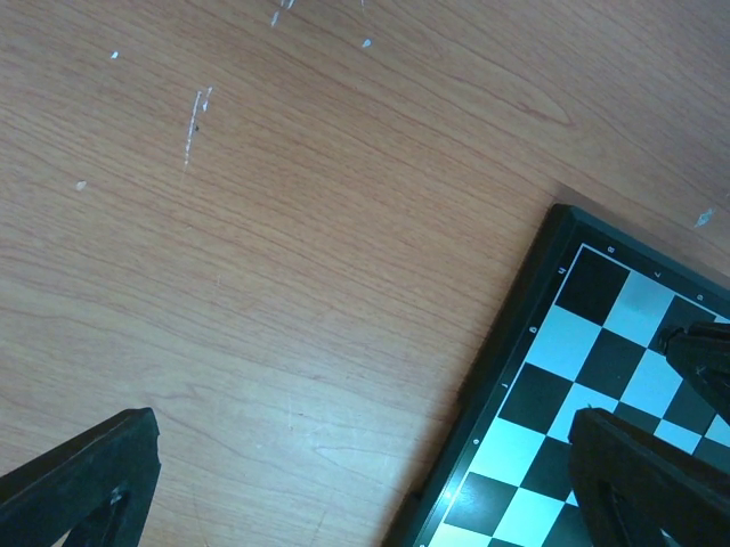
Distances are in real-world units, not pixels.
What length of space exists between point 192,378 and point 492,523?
0.173 m

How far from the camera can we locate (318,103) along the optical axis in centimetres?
19.6

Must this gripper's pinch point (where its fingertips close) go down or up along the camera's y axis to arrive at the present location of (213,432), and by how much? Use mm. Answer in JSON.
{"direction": "down", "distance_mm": 41}

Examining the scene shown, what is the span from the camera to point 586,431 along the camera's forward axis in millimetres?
89

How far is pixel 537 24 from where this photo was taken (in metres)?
0.208

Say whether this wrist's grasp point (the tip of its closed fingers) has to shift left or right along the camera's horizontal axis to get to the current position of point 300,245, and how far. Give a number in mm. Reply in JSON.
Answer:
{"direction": "left", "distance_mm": 28}

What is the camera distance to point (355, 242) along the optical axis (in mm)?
211

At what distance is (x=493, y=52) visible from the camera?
206 mm

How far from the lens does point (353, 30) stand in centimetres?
19.3

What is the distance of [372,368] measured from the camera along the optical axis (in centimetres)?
22.4

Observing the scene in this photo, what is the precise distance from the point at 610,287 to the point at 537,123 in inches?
3.52

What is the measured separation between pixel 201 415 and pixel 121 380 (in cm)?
3.9

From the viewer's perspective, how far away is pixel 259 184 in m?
0.198

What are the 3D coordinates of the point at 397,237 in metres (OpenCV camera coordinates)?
(0.018, -0.018, 0.214)

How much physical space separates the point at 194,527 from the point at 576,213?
0.243m

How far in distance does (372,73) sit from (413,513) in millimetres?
219

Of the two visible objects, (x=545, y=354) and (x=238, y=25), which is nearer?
(x=238, y=25)

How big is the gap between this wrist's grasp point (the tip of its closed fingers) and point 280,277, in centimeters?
12.3

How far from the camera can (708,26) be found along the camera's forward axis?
0.223 metres

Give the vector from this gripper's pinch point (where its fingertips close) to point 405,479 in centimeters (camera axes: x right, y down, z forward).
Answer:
(2.3, 7.5, 14.4)

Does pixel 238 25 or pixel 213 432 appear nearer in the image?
pixel 238 25

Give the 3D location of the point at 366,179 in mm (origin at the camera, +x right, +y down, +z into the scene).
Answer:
(3, -45, 206)

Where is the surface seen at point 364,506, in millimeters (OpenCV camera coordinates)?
(2, 124, 238)

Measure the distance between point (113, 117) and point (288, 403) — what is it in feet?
0.488

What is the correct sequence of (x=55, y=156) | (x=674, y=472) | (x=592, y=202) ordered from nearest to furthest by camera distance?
(x=674, y=472) → (x=55, y=156) → (x=592, y=202)

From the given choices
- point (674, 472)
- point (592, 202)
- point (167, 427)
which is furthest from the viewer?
point (592, 202)

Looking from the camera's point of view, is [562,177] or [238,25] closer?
[238,25]
